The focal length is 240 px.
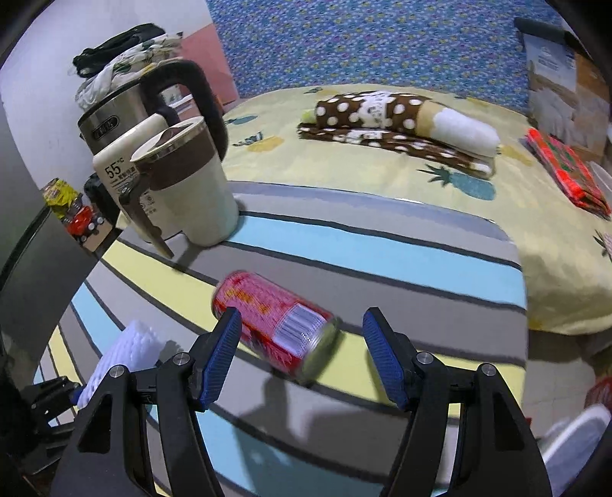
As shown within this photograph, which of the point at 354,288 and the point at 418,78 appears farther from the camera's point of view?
the point at 418,78

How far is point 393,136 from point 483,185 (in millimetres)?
246

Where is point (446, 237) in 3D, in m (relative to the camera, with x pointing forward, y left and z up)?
(0.210, -0.153, 0.016)

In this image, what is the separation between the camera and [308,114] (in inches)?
22.40

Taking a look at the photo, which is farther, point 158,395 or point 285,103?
point 285,103

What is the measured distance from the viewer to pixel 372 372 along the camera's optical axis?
0.147 metres

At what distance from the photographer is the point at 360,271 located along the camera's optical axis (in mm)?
206

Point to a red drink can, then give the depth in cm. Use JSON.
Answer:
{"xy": [274, 326], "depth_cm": 13.7}

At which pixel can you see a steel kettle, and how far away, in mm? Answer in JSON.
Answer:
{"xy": [126, 114], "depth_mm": 194}

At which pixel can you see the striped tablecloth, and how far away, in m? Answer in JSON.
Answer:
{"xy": [382, 267], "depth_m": 0.204}

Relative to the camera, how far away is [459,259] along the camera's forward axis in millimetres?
190

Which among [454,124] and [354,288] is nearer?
[354,288]

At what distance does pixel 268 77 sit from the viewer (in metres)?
1.057

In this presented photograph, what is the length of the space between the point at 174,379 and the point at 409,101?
0.624 m

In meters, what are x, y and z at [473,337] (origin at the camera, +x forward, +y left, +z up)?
(0.141, -0.138, -0.066)

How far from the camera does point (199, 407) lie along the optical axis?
60 mm

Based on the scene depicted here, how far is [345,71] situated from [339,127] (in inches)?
27.93

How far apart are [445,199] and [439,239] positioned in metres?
0.198

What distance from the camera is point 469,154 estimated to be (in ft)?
1.298

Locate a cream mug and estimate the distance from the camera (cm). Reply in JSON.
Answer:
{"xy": [183, 183], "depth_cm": 20.2}

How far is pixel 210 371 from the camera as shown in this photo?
0.072m
